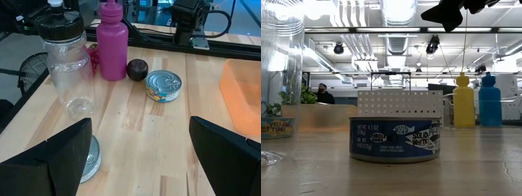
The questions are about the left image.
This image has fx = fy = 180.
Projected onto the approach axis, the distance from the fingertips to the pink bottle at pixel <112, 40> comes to 31cm.
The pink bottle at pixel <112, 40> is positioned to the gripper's left.
